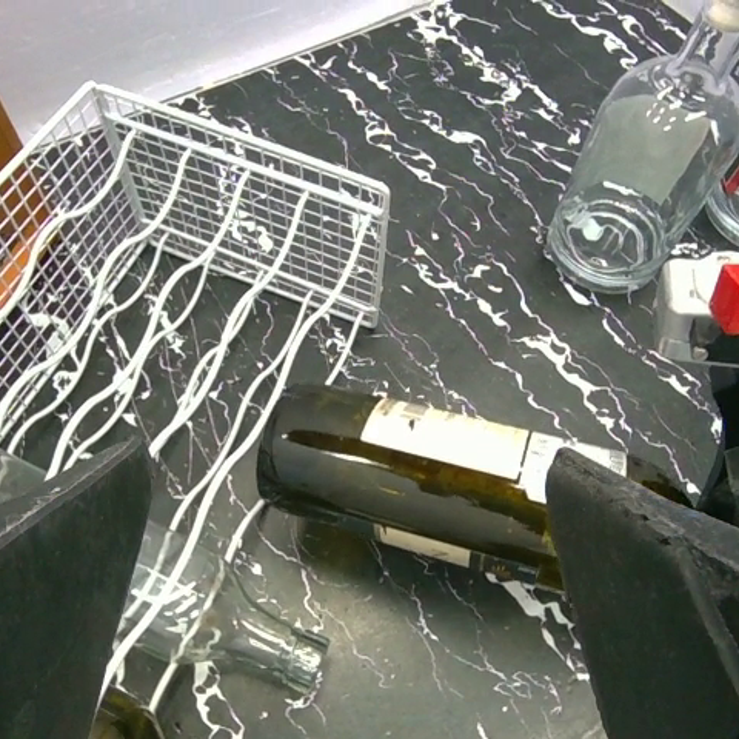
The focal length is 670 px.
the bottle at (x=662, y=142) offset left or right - 19.1 cm right
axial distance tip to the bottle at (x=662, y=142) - 28.7 cm
